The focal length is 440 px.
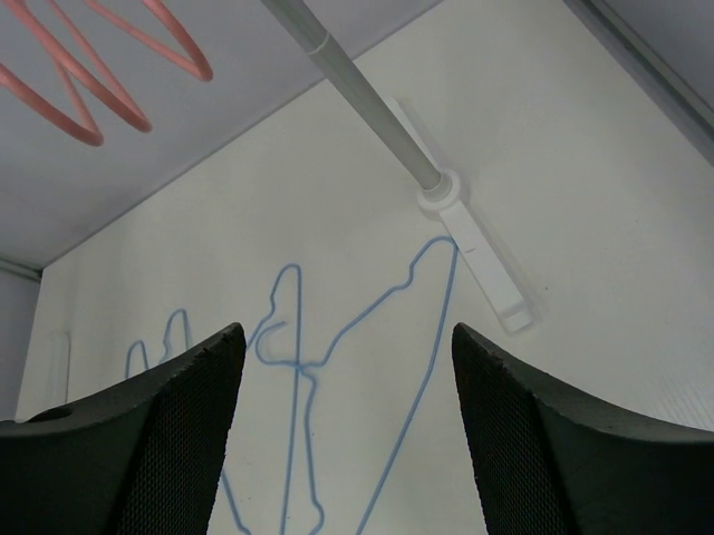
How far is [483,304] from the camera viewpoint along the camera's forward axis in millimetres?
453

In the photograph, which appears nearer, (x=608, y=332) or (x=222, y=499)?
(x=608, y=332)

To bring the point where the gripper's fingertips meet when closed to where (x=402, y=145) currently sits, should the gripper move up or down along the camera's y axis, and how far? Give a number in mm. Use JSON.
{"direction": "up", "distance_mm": 142}

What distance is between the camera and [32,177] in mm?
808

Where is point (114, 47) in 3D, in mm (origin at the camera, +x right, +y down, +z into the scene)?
(-365, -338, 651)

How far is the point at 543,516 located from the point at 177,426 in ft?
0.243

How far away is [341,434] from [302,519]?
97 millimetres

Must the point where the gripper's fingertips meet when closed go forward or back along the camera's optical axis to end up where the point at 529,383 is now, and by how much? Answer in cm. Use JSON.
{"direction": "back", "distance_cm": 5.6}

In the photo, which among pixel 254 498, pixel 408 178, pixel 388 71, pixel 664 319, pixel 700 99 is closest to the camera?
pixel 664 319

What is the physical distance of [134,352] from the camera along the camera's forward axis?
2.308 feet

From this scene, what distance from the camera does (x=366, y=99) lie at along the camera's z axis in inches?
14.54

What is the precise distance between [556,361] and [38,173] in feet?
3.000

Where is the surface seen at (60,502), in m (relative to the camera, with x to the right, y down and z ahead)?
(-0.039, 0.031, 0.058)

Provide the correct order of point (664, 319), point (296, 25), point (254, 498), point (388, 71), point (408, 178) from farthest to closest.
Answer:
point (388, 71) > point (408, 178) > point (254, 498) > point (664, 319) > point (296, 25)

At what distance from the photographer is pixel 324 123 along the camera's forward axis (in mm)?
692

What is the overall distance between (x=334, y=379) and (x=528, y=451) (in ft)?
1.423

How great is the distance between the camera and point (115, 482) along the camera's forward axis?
0.067m

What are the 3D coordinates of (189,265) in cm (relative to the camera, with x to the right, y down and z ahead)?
(-27.7, -0.9, 72.1)

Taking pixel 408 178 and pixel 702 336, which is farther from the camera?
pixel 408 178

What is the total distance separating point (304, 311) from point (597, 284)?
1.101 feet

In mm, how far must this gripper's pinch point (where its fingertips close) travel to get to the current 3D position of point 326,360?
382

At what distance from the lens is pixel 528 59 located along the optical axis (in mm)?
544

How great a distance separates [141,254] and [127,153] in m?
0.191

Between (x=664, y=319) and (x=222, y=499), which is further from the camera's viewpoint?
(x=222, y=499)

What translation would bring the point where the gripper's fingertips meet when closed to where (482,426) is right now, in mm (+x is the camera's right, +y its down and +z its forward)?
(37, 21, -34)

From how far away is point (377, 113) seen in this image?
384mm

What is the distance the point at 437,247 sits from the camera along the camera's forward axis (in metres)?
0.505
